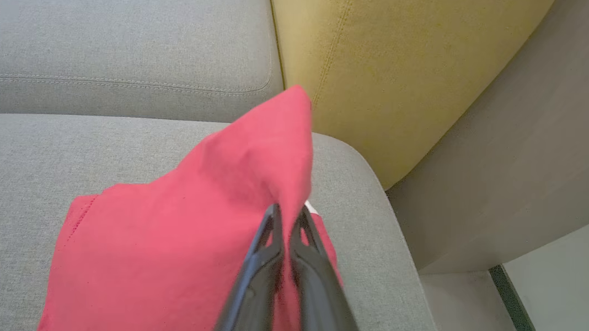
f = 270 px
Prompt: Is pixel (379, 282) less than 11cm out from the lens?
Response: no

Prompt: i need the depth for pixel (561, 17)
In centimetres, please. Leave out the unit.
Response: 36.8

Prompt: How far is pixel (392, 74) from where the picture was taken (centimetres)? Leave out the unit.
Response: 40.7

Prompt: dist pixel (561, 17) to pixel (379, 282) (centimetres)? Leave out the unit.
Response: 42.7

